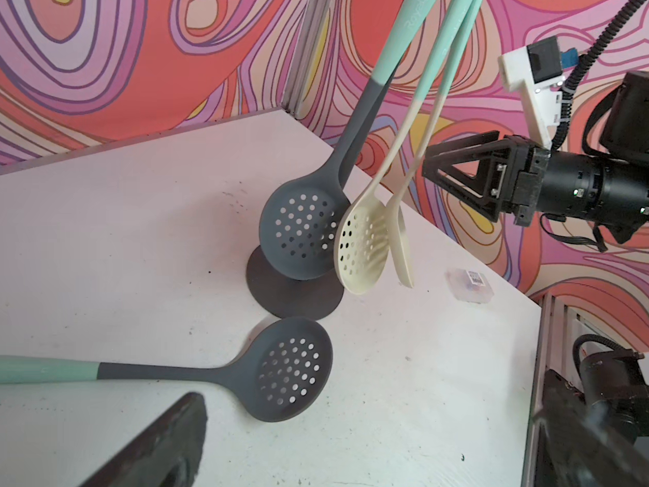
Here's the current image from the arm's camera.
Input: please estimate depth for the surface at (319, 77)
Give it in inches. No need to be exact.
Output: 33 in.
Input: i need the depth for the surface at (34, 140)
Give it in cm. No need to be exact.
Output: 52 cm.
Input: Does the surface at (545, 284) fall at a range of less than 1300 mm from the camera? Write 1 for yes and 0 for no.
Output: 1
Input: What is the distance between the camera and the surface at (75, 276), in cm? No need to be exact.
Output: 42 cm.
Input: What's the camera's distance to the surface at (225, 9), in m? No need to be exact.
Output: 0.61 m.
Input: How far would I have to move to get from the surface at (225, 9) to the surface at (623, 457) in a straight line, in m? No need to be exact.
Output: 0.72 m.
